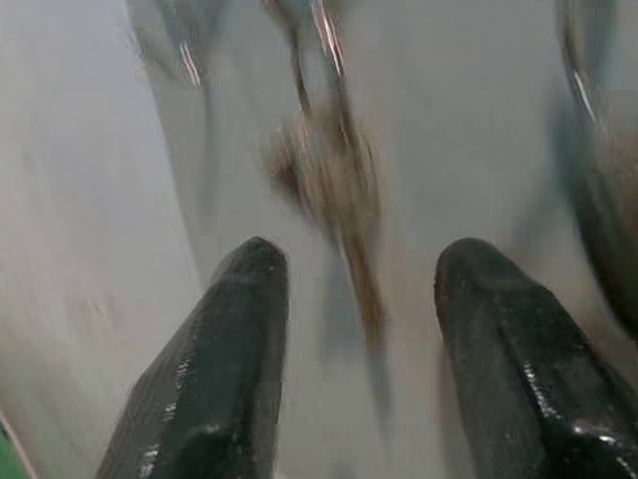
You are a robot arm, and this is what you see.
Q1. I'm trying to tell which is farther from the camera, the spot at pixel (29, 101) or the spot at pixel (248, 402).
A1. the spot at pixel (29, 101)

Q2. Quick one: the spot at pixel (187, 276) or the spot at pixel (637, 330), which is farther out from the camera?
A2. the spot at pixel (187, 276)

Q3. From the spot at pixel (637, 330), how far is the spot at pixel (248, 402)?
A3. 61 mm

Q4. Estimate the true distance between the spot at pixel (345, 144) and the spot at pixel (379, 38).
A4. 25 mm

Q5. How far does the spot at pixel (187, 276) sit from the spot at pixel (118, 350)?
A5. 174 mm

Q6. Pick the farther one: the spot at pixel (118, 350) or the spot at pixel (379, 38).
A6. the spot at pixel (118, 350)

Q7. Say the depth of the spot at pixel (345, 144).
A7. 123 mm

